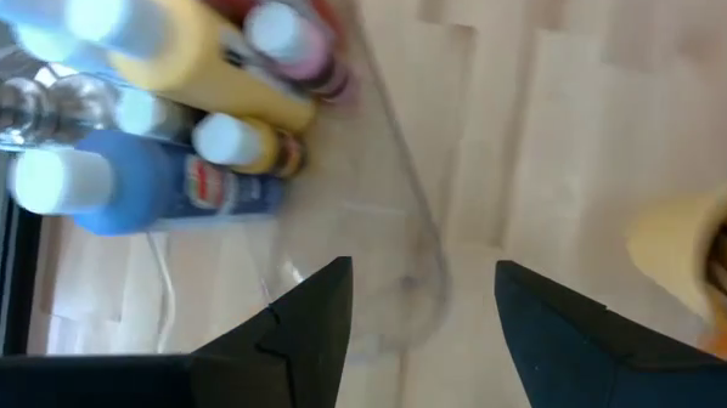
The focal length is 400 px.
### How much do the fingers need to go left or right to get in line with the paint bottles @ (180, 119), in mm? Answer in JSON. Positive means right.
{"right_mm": -133}

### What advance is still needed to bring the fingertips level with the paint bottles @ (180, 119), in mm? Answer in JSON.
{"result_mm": 137}

